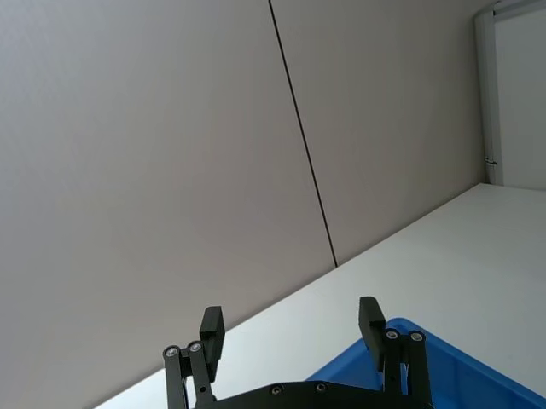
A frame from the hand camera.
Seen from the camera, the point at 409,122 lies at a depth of 0.641 meters.
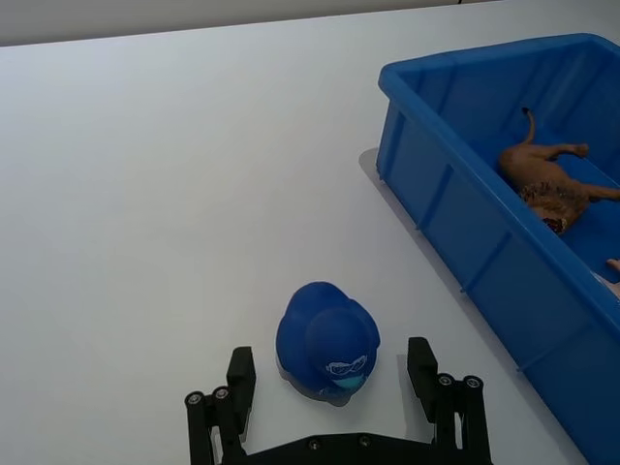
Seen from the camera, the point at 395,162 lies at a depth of 0.238 meters.
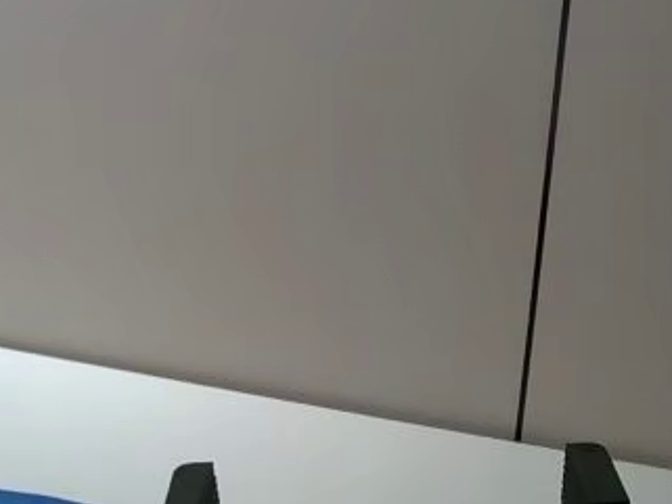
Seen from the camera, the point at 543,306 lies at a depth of 0.534 meters.
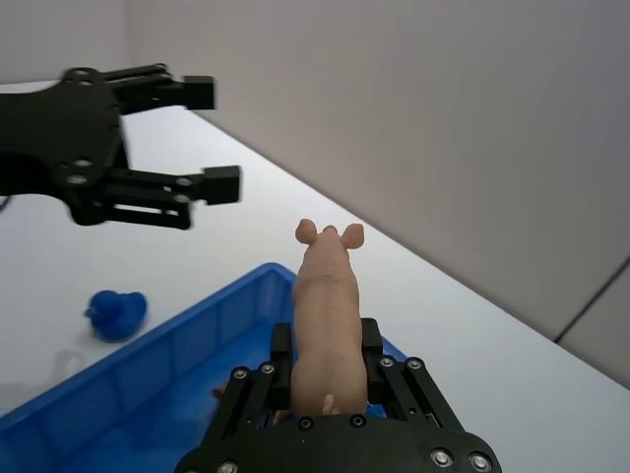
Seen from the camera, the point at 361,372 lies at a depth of 0.143 meters.
